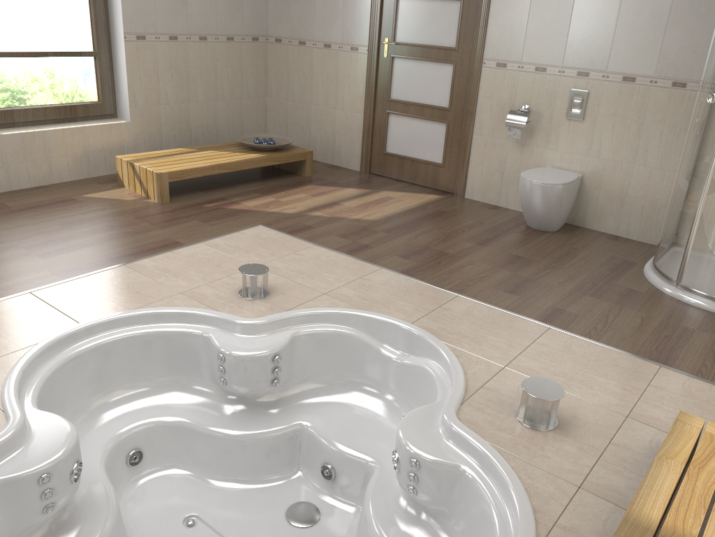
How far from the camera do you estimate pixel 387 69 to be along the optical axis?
515 centimetres

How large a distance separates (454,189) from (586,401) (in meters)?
2.88

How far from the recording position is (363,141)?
215 inches

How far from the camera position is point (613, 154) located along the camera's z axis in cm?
420

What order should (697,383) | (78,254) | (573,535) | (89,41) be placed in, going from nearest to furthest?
(573,535) < (697,383) < (78,254) < (89,41)

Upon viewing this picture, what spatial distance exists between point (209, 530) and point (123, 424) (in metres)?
0.60

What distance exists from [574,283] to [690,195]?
751 millimetres

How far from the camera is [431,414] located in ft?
7.64

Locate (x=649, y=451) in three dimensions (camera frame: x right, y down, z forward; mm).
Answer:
(1003, 628, 2129)

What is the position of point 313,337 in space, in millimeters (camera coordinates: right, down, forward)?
(-207, 322, 2895)

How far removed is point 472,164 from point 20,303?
10.9 ft

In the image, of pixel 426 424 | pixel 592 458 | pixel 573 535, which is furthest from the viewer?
pixel 426 424

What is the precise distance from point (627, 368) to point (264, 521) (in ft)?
5.43

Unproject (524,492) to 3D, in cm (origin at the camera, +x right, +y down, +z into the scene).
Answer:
(51, 68, 188)

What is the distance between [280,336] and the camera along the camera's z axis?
2.81 metres

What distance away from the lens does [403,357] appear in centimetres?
285

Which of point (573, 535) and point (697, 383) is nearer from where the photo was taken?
point (573, 535)

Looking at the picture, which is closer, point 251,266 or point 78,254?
point 251,266

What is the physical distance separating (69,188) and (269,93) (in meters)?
2.24

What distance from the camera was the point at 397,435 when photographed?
223cm

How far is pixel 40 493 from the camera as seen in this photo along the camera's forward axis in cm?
197

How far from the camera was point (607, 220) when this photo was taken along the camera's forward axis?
4.34 metres

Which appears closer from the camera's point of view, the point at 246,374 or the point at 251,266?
the point at 246,374
